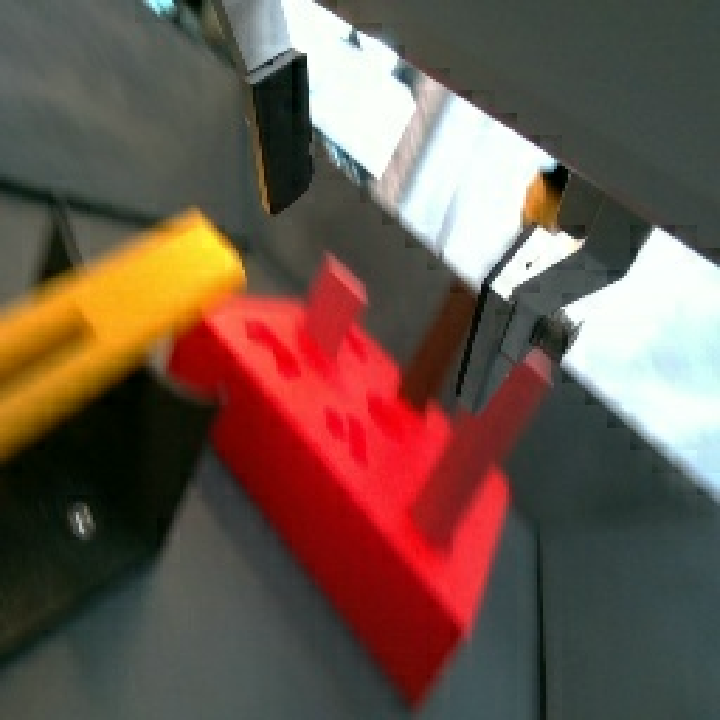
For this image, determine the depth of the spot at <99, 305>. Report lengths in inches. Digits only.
7.5
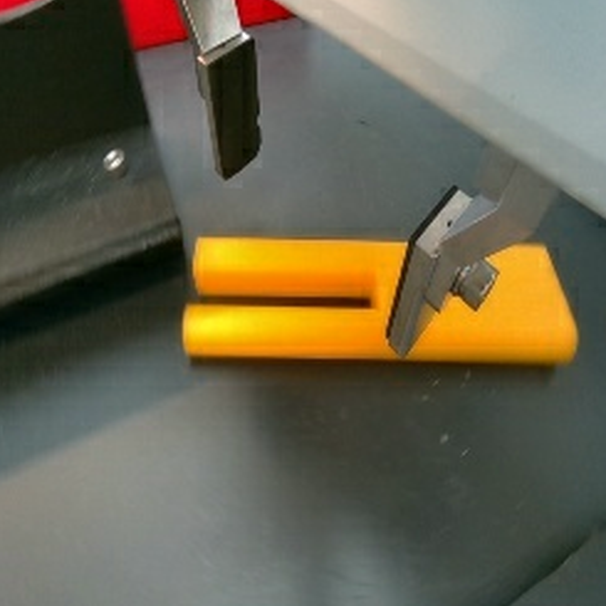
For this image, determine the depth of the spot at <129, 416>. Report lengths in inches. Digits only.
5.6
